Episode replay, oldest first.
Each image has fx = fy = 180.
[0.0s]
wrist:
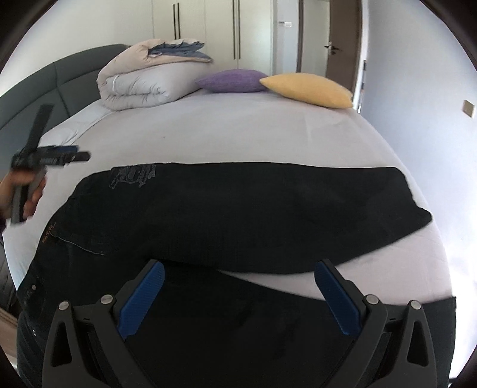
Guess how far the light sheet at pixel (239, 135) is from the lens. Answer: Roughly 496 millimeters from the viewpoint.
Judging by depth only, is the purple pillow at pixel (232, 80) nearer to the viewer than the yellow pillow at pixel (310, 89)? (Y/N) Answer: N
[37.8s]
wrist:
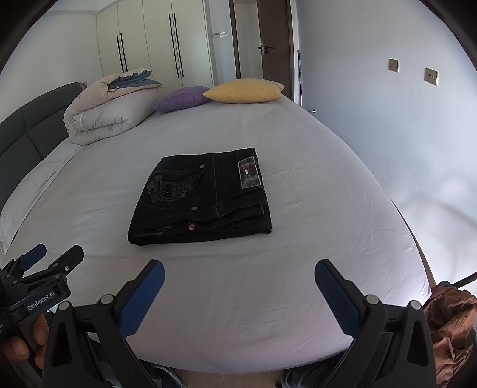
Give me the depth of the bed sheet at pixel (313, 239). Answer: The depth is 310 millimeters.
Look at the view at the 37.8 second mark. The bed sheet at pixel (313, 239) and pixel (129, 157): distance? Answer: My estimate is 752 millimeters.
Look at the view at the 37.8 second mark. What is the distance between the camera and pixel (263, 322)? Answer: Somewhere near 217 millimeters.
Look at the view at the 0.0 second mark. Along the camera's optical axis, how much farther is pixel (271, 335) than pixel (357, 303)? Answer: I'd say 86 millimeters.
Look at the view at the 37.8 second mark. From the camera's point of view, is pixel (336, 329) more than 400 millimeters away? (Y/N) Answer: N
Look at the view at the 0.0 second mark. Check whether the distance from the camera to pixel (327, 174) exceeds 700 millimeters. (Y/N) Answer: N
